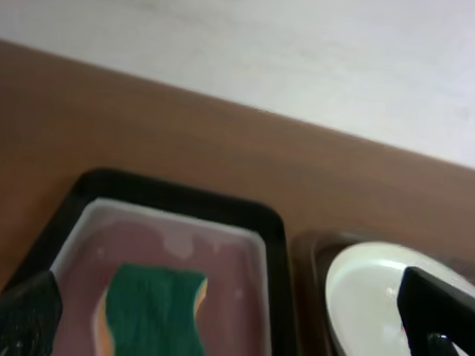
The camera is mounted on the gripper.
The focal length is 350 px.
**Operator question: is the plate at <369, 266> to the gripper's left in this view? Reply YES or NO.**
NO

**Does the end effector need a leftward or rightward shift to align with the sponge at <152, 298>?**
Left.

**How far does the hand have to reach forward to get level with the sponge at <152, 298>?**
I'd say 9.8cm.

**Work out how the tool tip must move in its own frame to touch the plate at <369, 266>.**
Shift 14.2cm right, 17.8cm down and 20.5cm forward.

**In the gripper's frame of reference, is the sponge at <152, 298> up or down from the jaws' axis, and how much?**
It's 10.9cm down in the gripper's frame.

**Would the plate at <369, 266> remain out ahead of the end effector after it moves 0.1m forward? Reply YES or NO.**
YES

